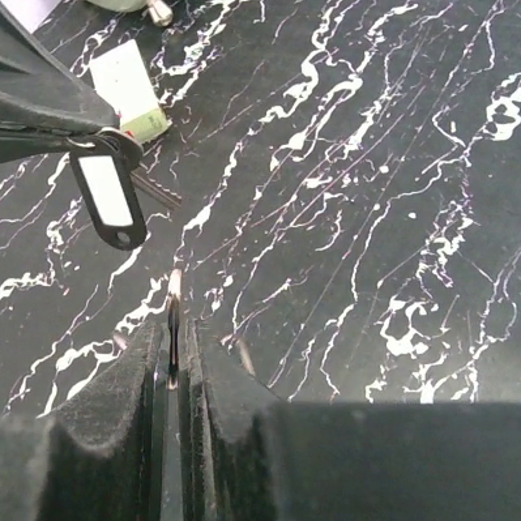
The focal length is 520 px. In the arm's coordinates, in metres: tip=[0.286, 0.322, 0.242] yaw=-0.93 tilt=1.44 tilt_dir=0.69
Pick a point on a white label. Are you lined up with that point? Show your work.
White label: at (98, 167)
Where the gripper would land, going straight down: (291, 462)
Gap right in the picture ≈ -0.023 m
Gap up in the picture ≈ 0.063 m
Picture right, in the arm's axes = (cos(yaw), sin(yaw)) = (cos(-0.93), sin(-0.93)) = (0.598, -0.802)
Picture up, in the arm's axes = (-sin(yaw), cos(yaw)) = (0.802, 0.598)
Move = gap right × picture right + gap up × picture up = -0.023 × (0.598, -0.802) + 0.063 × (0.802, 0.598) = (0.037, 0.056) m
New position = tip + move = (0.286, 0.322) + (0.037, 0.056) = (0.323, 0.378) m
Length of the move = √(0.037² + 0.056²) = 0.067 m
Lined up (within 0.02 m)? 0.067 ≥ 0.02, so no
